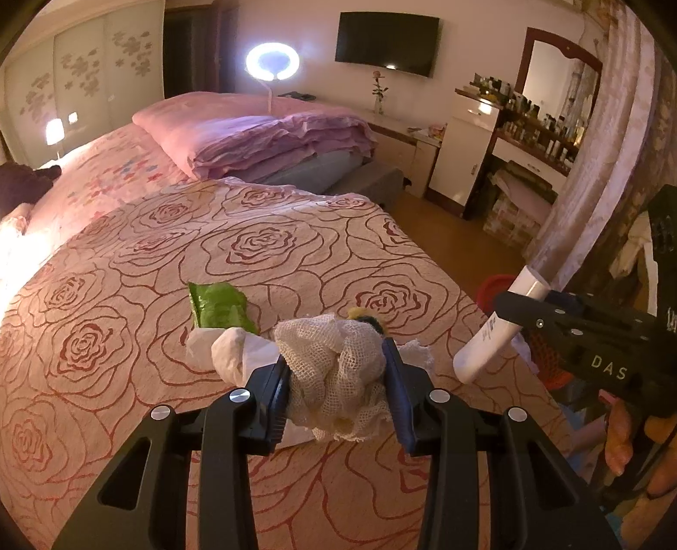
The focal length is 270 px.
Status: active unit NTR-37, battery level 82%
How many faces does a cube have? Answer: Six faces
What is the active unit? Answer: The active unit is NTR-37.
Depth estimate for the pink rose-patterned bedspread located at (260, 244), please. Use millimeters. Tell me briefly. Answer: Depth: 291 mm.
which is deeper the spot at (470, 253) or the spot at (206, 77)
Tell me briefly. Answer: The spot at (206, 77) sits farther back.
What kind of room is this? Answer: A bedroom
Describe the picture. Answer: A black gripper holds a crumpled white mesh cloth in a bedroom, while another black gripper at the right holds a white tube.
